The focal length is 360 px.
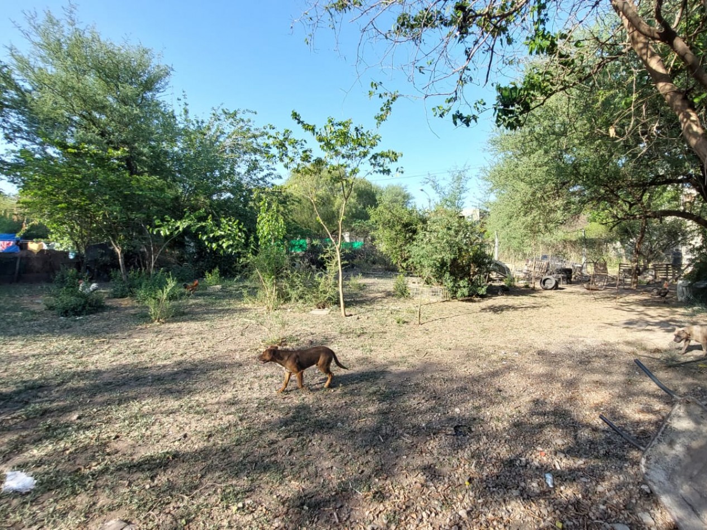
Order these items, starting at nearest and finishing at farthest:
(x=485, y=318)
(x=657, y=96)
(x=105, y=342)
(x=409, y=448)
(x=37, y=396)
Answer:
(x=409, y=448) → (x=37, y=396) → (x=657, y=96) → (x=105, y=342) → (x=485, y=318)

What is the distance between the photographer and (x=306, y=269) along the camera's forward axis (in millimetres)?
9948

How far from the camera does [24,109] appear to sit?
13.3 meters

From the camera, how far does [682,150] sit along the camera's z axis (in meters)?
6.11

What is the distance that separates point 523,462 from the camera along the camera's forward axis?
2519 mm

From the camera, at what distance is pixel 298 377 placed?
13.4ft

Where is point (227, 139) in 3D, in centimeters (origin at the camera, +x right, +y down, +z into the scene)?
(-620, -639, 1935)

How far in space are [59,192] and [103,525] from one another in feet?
32.6

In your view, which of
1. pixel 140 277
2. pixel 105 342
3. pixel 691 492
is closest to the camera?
pixel 691 492

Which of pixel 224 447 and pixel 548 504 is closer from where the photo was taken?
pixel 548 504

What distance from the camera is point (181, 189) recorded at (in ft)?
50.8

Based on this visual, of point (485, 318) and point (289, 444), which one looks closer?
point (289, 444)

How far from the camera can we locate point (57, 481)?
2.66m

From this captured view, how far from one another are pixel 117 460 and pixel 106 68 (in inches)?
656

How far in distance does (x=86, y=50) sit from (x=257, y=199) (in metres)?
7.93

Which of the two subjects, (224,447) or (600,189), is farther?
(600,189)

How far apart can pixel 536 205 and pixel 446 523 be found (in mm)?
9013

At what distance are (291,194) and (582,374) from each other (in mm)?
16381

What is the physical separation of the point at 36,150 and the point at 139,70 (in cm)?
498

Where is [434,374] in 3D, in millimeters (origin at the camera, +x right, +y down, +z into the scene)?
(1057, 1378, 4448)

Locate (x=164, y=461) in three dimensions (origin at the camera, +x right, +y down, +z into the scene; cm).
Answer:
(-135, 144, 286)

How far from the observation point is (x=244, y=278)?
16.2 metres

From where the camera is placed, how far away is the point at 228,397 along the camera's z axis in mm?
4021
